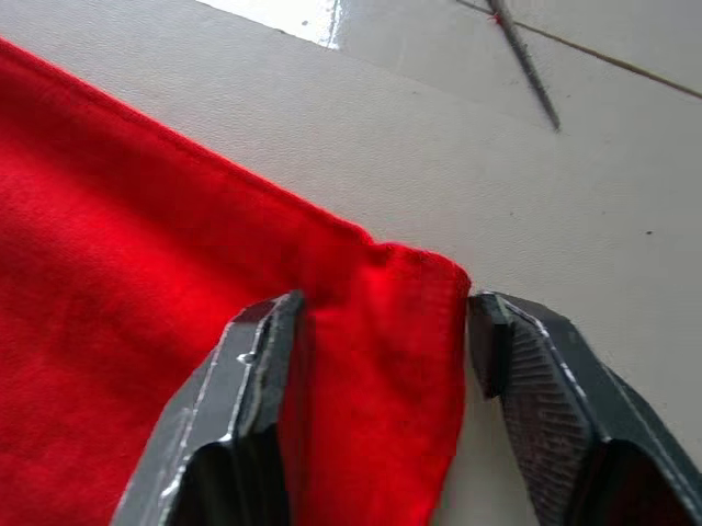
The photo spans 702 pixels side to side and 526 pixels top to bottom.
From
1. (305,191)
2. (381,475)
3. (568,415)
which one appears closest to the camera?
(568,415)

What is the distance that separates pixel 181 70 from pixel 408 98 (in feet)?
0.20

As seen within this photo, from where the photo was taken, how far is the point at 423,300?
0.09 m

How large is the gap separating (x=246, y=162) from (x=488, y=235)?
6.5 cm

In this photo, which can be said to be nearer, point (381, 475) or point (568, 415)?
point (568, 415)

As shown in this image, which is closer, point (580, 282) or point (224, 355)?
point (224, 355)

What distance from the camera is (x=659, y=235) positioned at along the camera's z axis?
115 mm

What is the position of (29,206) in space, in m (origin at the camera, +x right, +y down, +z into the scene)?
(-0.074, -0.012, 0.097)

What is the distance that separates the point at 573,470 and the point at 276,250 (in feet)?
0.23

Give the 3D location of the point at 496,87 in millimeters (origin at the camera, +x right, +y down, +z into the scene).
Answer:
(41, -49, 120)

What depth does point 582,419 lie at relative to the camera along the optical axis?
0.196 feet

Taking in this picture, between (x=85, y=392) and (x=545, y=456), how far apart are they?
89 millimetres

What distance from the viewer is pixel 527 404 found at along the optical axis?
0.07 metres

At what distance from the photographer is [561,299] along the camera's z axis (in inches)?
4.26

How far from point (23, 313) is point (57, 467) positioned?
3.4cm

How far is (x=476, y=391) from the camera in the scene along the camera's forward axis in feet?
0.34

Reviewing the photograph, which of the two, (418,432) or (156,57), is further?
(156,57)

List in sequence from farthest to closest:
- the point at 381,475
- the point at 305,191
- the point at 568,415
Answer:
1. the point at 305,191
2. the point at 381,475
3. the point at 568,415

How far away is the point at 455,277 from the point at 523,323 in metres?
0.02

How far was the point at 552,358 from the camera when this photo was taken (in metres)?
0.07

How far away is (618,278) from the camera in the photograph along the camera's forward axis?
0.363 ft

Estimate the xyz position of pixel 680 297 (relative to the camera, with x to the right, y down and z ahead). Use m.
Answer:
(0.087, 0.010, 0.111)

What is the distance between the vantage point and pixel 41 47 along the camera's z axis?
113 mm
